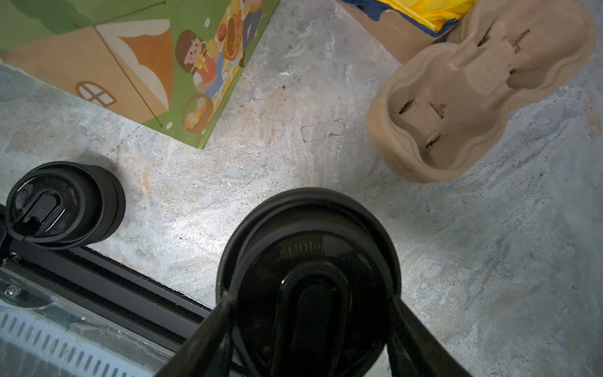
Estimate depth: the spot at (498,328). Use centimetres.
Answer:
Around 26.6 cm
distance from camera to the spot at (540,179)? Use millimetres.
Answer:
Around 275 mm
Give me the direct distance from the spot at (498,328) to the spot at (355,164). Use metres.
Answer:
Around 0.264 m
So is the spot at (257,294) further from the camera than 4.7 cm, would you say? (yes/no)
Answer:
Yes
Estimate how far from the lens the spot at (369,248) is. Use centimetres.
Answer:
Around 9.1 cm
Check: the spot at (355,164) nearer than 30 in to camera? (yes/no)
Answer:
Yes
